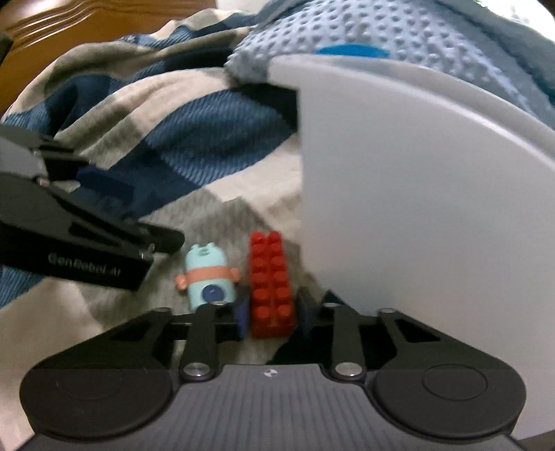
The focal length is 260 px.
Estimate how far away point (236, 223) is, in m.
0.204
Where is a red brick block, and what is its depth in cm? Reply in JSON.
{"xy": [272, 284], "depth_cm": 13.9}
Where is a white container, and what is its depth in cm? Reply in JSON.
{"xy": [416, 194], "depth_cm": 7.8}
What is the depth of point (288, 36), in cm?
23.6
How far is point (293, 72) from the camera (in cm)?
8.5
